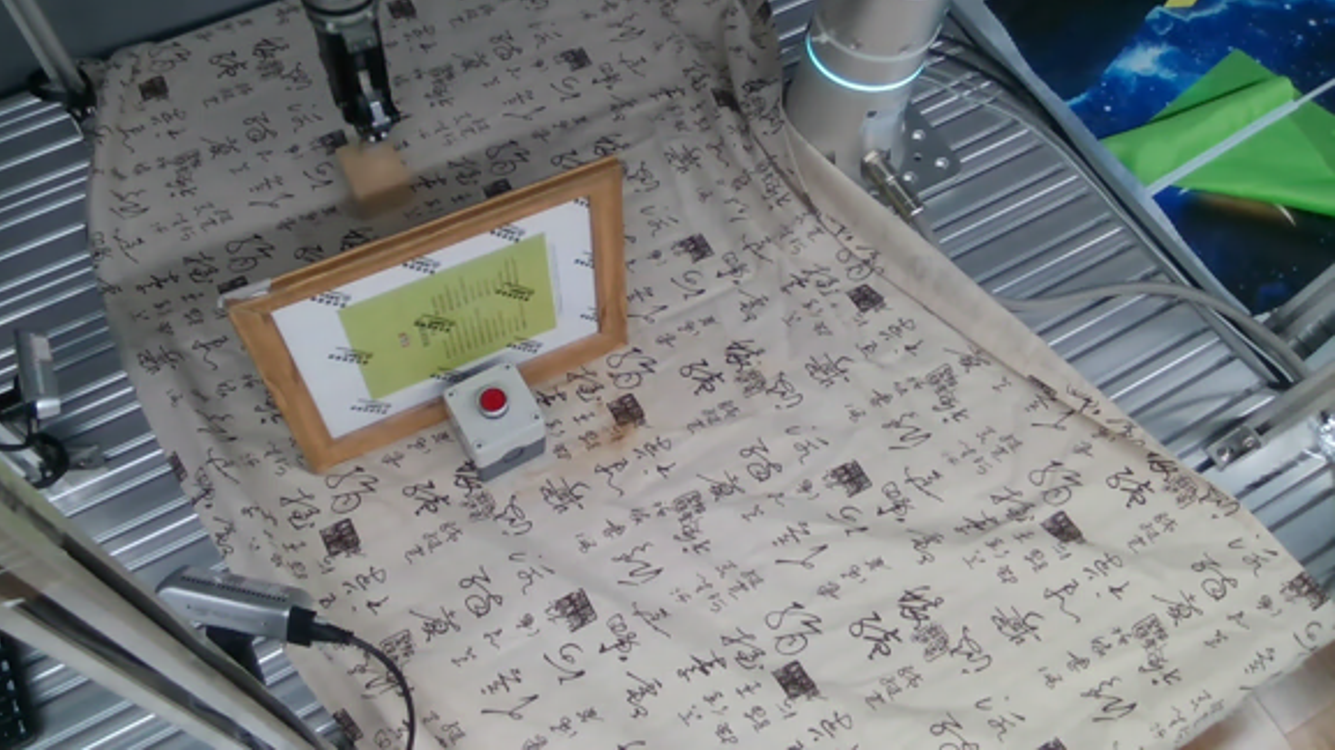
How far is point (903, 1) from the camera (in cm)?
97.7
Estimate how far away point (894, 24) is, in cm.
100.3
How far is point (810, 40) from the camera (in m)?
1.093
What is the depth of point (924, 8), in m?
0.991
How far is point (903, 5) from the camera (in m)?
0.982
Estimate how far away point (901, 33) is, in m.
1.014
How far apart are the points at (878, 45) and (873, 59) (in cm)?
1.9
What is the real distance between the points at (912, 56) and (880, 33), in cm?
5.9
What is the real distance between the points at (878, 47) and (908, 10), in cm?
5.1
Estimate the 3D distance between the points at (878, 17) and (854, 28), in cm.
2.9
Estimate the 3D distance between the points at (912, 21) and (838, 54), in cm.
8.1
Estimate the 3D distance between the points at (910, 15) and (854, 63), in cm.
7.8
